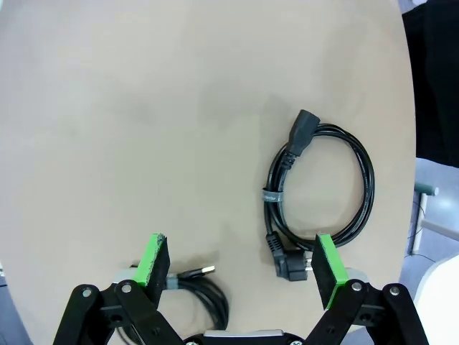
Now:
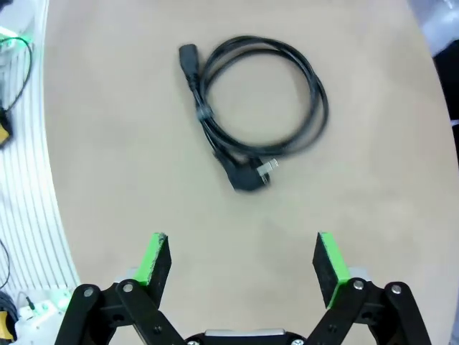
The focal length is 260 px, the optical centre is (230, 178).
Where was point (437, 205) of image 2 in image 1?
[385, 108]
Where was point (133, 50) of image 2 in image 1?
out of view
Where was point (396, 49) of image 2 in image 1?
out of view
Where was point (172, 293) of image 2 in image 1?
[63, 127]
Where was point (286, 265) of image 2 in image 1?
[198, 110]
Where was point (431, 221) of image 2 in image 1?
[378, 122]
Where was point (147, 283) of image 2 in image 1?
on the gripper
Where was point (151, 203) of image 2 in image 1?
[74, 24]
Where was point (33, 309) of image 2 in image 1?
out of view
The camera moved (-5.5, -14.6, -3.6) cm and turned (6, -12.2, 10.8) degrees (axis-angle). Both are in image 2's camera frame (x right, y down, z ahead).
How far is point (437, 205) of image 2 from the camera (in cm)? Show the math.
Match in image 1: (385, 108)
Lens distortion: too large to triangulate
Depth by eye ~ 29.1 cm
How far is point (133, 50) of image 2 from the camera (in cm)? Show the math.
Match in image 1: out of view, so can't triangulate
Depth by eye ~ 29.9 cm
